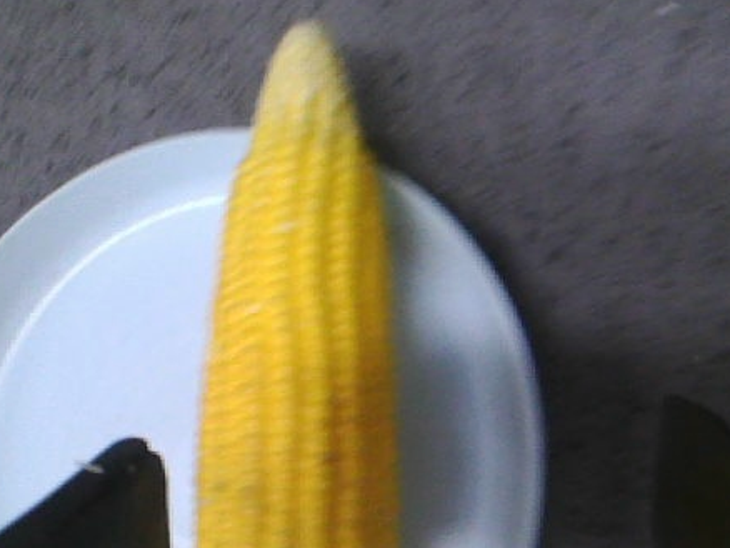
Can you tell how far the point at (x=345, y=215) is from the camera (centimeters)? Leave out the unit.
19.6
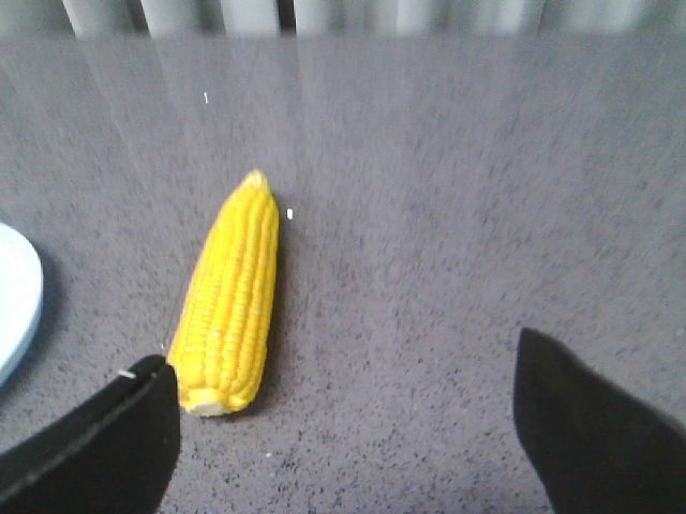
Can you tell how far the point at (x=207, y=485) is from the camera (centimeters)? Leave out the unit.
26.6
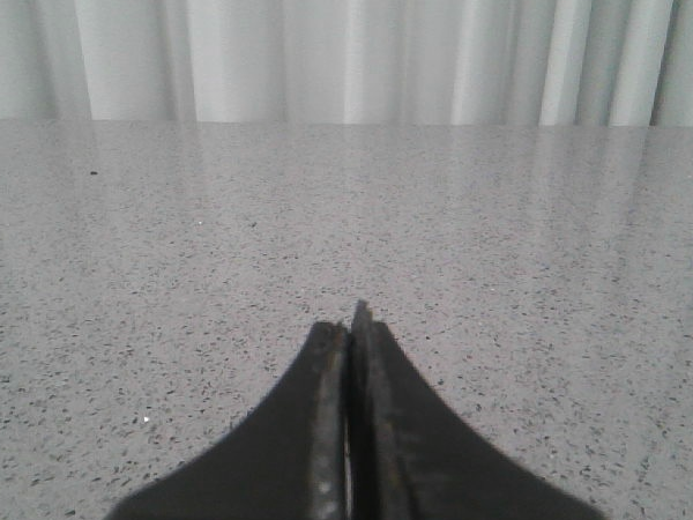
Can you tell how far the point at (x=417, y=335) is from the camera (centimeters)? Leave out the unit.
27.4
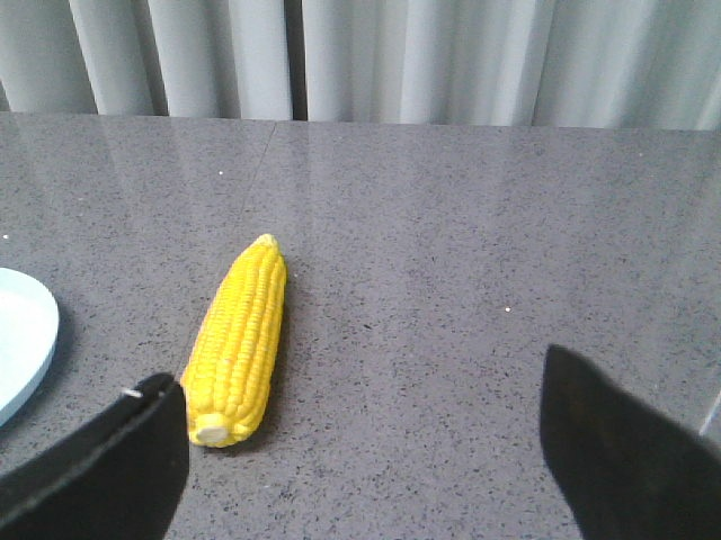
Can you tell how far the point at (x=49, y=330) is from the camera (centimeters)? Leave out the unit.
37.2
